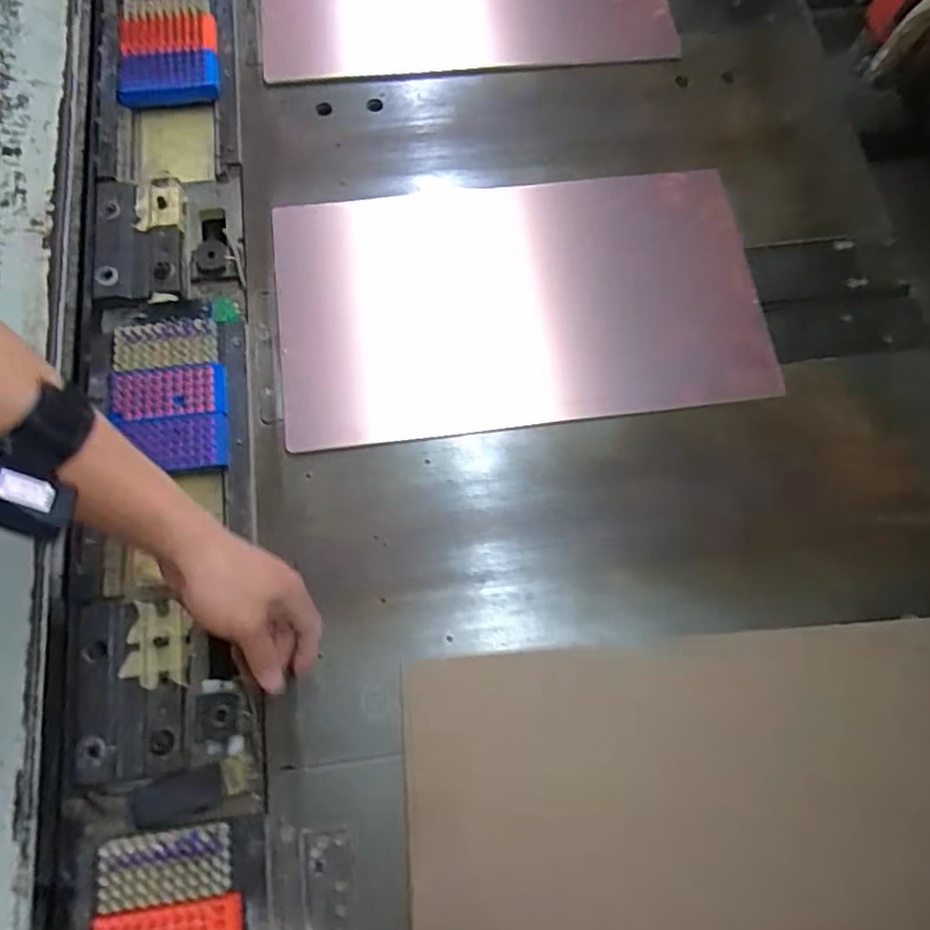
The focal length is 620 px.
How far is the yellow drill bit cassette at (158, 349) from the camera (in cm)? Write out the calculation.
Endpoints: (113, 350), (217, 338)
Real size ≈ 10.8 cm
Size in pixels = sqrt((217 - 113)^2 + (350 - 338)^2) = 105 px
Distance from the camera = focal length * real size / size in pixels = 620 * 10.8 / 105 = 63.8 cm
